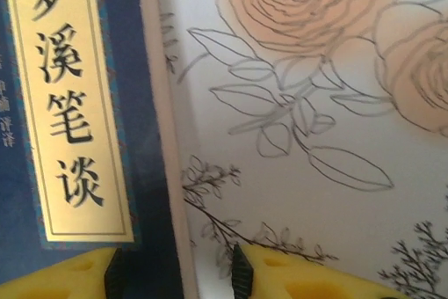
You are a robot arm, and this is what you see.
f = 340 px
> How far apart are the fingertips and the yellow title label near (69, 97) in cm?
5.5
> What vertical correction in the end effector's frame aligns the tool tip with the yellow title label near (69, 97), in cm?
4.0 up
